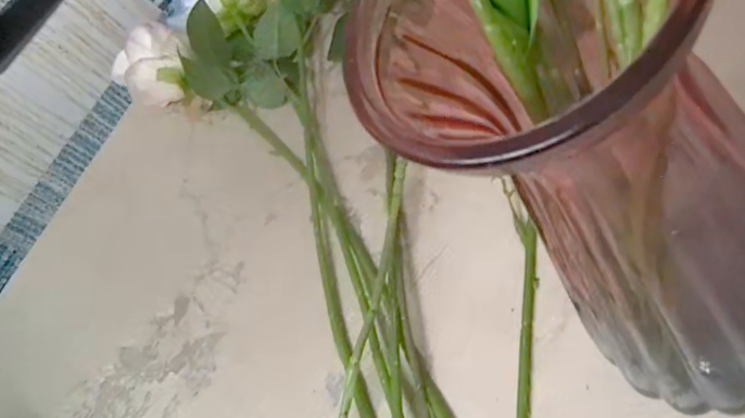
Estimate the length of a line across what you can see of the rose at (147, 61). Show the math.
Actual size: about 6.2 cm
Edges: (145, 23), (150, 105)
Apparent size = sqrt((150 - 145)^2 + (105 - 23)^2) = 82 px
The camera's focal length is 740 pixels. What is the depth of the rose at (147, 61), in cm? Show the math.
Distance from the camera = focal length * actual size / apparent size = 740 * 6.2 / 82 = 56.0 cm
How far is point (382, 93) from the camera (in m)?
0.187
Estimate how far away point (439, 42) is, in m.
0.208
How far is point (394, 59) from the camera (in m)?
0.198
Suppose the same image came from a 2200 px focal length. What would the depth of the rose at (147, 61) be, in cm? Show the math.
Distance from the camera = focal length * actual size / apparent size = 2200 * 6.2 / 82 = 166.3 cm
